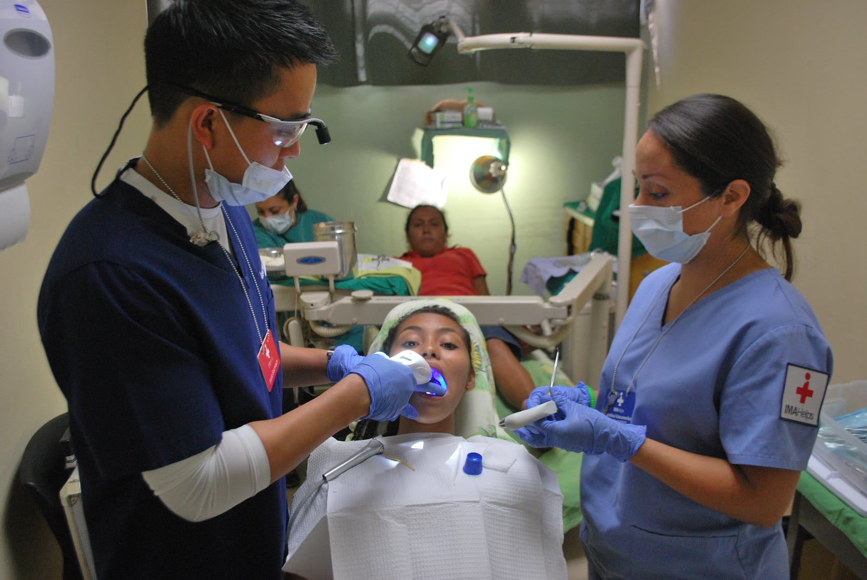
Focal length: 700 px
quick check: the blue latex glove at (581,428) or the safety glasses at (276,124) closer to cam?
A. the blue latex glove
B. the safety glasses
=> B
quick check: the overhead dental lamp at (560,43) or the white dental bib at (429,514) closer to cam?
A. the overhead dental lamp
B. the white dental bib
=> B
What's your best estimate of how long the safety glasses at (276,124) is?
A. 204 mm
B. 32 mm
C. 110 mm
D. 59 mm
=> A
